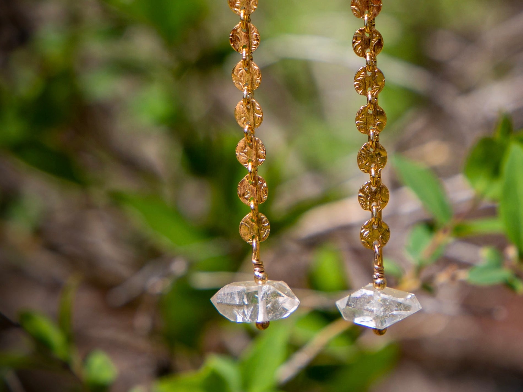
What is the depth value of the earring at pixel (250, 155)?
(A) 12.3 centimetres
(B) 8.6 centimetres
(A) 12.3 centimetres
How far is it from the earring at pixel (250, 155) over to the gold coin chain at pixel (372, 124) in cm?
2.2 centimetres
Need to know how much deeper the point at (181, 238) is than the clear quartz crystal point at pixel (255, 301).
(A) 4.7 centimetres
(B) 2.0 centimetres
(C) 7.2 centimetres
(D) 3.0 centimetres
(A) 4.7 centimetres
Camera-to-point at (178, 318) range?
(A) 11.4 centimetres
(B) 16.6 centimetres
(B) 16.6 centimetres
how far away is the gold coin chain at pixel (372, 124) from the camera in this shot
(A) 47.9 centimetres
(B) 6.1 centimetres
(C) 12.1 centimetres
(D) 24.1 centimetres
(C) 12.1 centimetres
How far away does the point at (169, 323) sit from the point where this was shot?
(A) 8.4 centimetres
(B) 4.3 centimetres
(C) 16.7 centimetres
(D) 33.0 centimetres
(C) 16.7 centimetres
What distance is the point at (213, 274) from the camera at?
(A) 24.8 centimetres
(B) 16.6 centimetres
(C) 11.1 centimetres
(B) 16.6 centimetres
